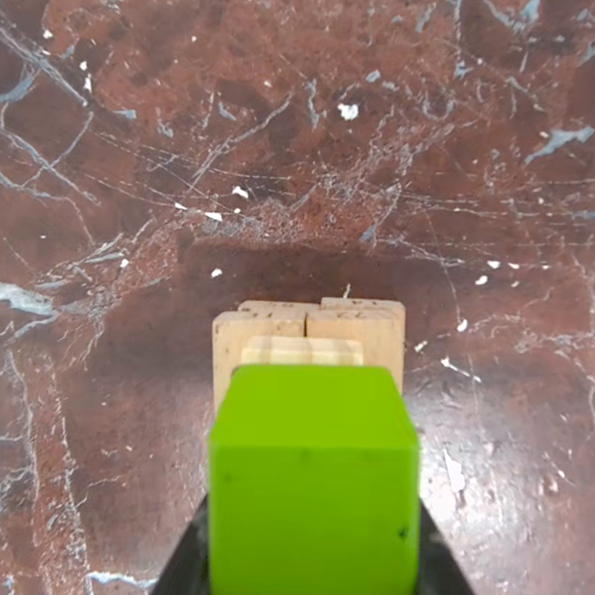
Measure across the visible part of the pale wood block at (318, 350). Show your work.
Real size ≈ 3.0 cm
Endpoints: (244, 349), (362, 351)
Size in pixels = √((362 - 244)² + (351 - 349)²) = 118 px
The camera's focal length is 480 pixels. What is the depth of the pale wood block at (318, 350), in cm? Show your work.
Distance from the camera = focal length · real size / size in pixels = 480 · 3.0 / 118 = 12.2 cm
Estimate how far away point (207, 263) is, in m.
0.159
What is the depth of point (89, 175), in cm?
16.1
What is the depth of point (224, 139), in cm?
15.8
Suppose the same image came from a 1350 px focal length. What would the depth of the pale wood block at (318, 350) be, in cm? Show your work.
Distance from the camera = focal length · real size / size in pixels = 1350 · 3.0 / 118 = 34.3 cm
